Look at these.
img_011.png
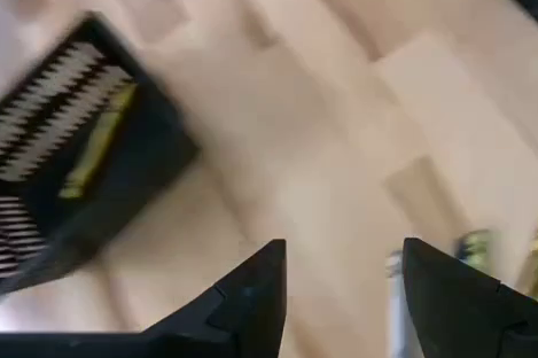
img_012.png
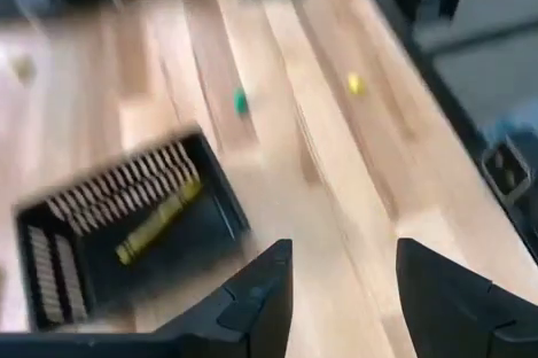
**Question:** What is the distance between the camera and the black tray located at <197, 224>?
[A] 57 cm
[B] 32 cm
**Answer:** B

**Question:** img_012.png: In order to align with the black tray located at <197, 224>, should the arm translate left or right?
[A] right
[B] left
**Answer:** B

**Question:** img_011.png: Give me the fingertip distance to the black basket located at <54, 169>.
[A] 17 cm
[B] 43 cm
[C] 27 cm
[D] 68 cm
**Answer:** C

